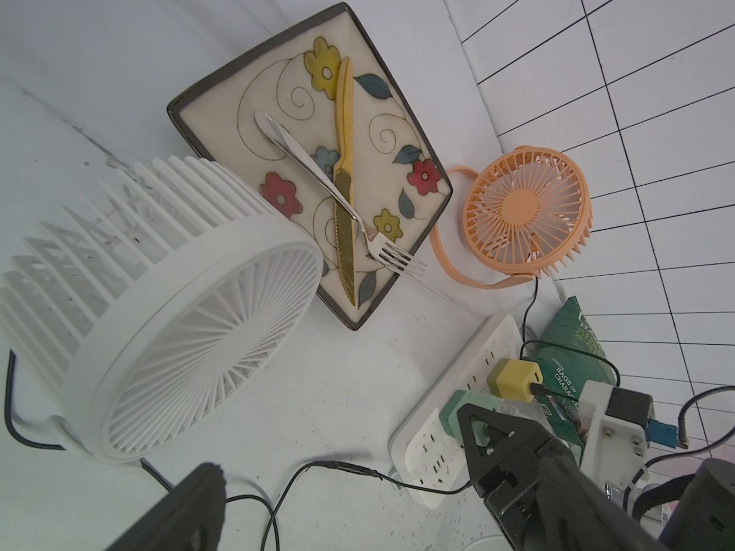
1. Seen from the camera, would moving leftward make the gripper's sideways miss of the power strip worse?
Yes.
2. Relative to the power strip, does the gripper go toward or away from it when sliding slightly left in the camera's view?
Away from.
